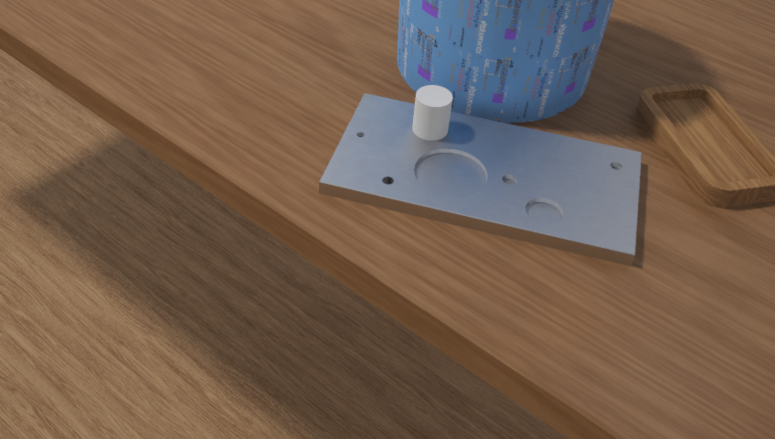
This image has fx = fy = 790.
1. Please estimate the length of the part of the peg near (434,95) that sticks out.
2.9 cm
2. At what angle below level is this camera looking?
45 deg
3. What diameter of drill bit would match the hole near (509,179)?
1.0 cm
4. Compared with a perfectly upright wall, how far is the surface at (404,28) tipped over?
2 deg
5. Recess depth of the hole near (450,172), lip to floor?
0.3 cm
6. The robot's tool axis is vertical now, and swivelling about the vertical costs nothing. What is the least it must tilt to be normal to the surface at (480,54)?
89 deg
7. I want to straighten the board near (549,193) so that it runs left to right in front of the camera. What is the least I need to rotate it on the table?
15 deg
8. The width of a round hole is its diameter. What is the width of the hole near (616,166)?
0.8 cm
